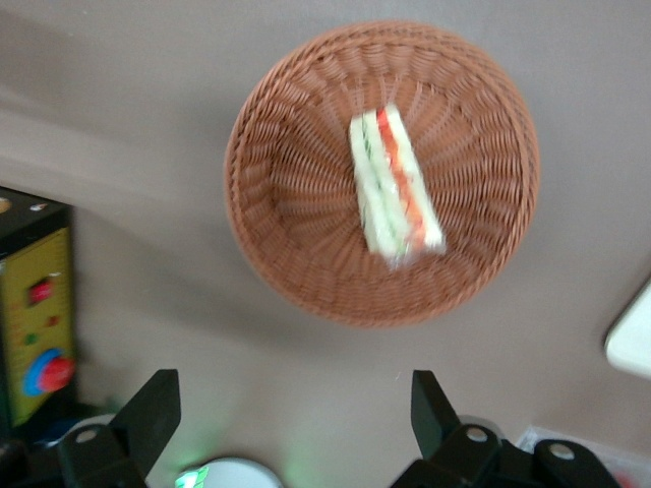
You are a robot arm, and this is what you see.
What up/down adjustment of the end effector, in its own frame, centers it on the reddish-brown wicker basket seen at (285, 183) in mm? up 78 mm
What up/down adjustment of the end effector, in its own frame, centers it on the sandwich in mm? up 78 mm
What forward advance puts the fingertips level with the reddish-brown wicker basket in mm? 272 mm
Along the gripper's axis, how far is the sandwich ahead of the jaws in mm? 183 mm
The sandwich, relative to the gripper: left side or right side? right
